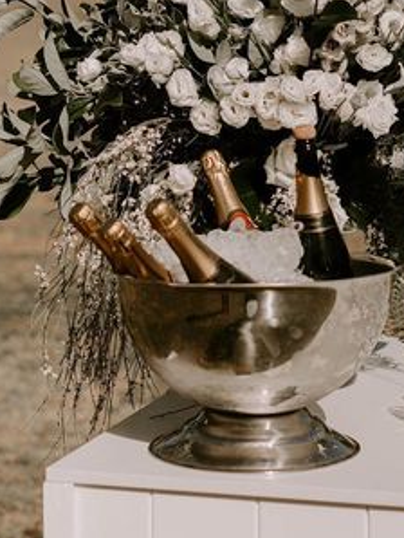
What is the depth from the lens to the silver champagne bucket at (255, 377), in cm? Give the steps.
Opposite edges: (120, 308), (389, 308)
True size across the line of sight: about 33.4 cm
Apparent size = 389 - 120 = 269 px
Focal length: about 1670 px
Distance = focal length * true size / apparent size = 1670 * 33.4 / 269 = 207.4 cm
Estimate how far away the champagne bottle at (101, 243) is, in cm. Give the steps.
Opposite edges: (73, 206), (135, 276)
True size across the line of sight: about 11.9 cm
Apparent size = sqrt((135 - 73)^2 + (276 - 206)^2) = 94 px
Distance = focal length * true size / apparent size = 1670 * 11.9 / 94 = 211.4 cm
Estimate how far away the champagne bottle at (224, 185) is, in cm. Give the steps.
Opposite edges: (208, 150), (246, 230)
True size across the line of sight: about 11.8 cm
Apparent size = sqrt((246 - 208)^2 + (230 - 150)^2) = 89 px
Distance = focal length * true size / apparent size = 1670 * 11.8 / 89 = 221.4 cm
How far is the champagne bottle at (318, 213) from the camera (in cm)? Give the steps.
Opposite edges: (309, 126), (327, 280)
True size across the line of sight: about 20.4 cm
Apparent size = sqrt((327 - 309)^2 + (280 - 126)^2) = 155 px
Distance = focal length * true size / apparent size = 1670 * 20.4 / 155 = 219.8 cm
